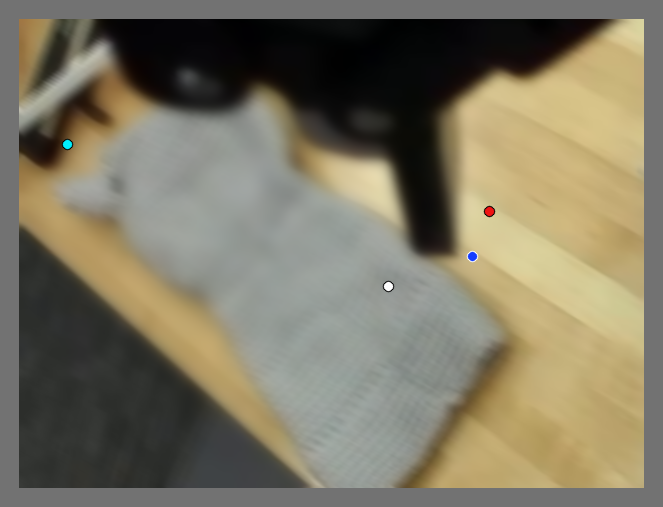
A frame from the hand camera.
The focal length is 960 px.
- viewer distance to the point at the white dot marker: 17.9in.
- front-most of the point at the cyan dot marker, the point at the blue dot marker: The point at the blue dot marker.
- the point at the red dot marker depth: 17.2in.
